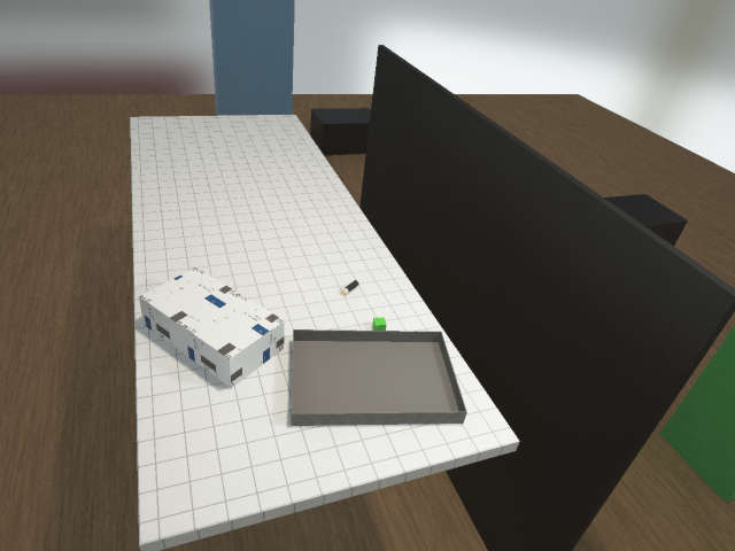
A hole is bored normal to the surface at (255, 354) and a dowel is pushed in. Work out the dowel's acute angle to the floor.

Approx. 0°

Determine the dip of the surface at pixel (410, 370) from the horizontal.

Approx. 0°

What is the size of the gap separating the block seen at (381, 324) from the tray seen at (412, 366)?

Approx. 0.9 inches

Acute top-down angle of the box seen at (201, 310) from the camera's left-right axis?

Approx. 36°

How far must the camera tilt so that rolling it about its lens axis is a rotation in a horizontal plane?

Approx. 54°

